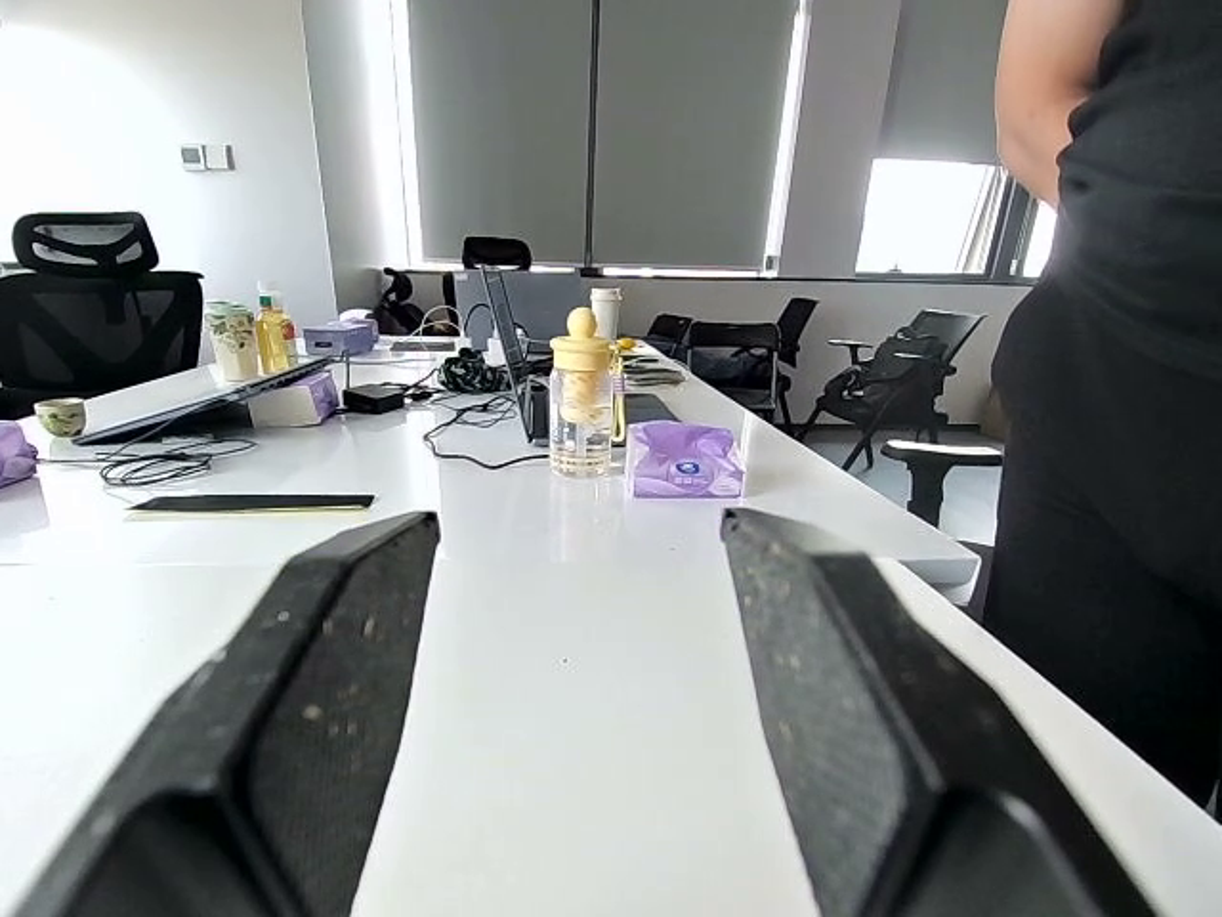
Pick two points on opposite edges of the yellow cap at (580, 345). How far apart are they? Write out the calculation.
True size ~ 6.5 cm
Edge pixels: (580, 308), (580, 369)
Apparent size = 369 - 308 = 61 px
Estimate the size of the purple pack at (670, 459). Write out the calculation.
True size ~ 12.0 cm
Edge pixels: (627, 459), (739, 459)
Apparent size = 739 - 627 = 112 px
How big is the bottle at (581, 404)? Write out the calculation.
True size ~ 18.5 cm
Edge pixels: (581, 308), (581, 476)
Apparent size = 476 - 308 = 168 px
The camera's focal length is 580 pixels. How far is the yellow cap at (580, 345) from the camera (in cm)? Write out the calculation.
Depth = focal length * true size / apparent size = 580 * 6.5 / 61 = 61.8 cm
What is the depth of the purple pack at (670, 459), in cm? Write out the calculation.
Depth = focal length * true size / apparent size = 580 * 12.0 / 112 = 62.1 cm
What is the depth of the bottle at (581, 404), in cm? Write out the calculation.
Depth = focal length * true size / apparent size = 580 * 18.5 / 168 = 63.9 cm
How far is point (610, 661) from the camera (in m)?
0.355
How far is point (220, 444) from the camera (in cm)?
76.4
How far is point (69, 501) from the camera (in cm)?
57.2
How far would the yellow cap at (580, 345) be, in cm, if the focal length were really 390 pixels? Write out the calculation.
Depth = focal length * true size / apparent size = 390 * 6.5 / 61 = 41.6 cm
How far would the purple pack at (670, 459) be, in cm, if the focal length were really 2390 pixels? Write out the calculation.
Depth = focal length * true size / apparent size = 2390 * 12.0 / 112 = 256.1 cm
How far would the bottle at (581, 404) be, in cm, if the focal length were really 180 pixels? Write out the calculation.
Depth = focal length * true size / apparent size = 180 * 18.5 / 168 = 19.8 cm
